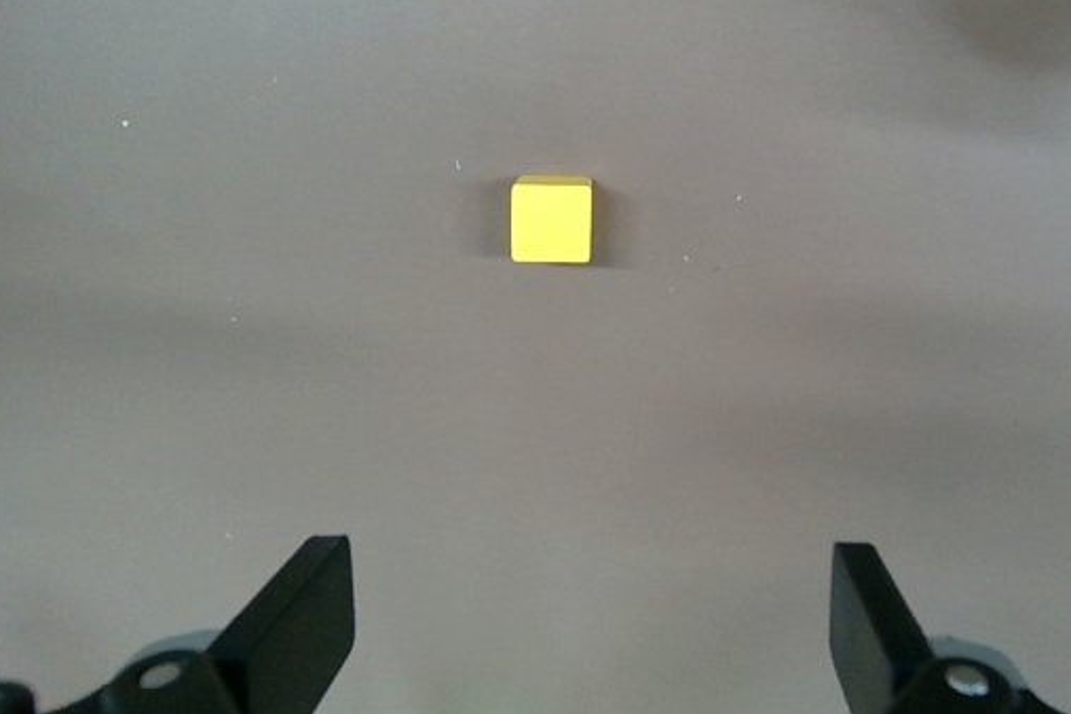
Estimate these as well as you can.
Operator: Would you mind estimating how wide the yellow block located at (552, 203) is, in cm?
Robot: 5 centimeters
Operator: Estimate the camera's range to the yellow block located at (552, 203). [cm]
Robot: 51 centimeters
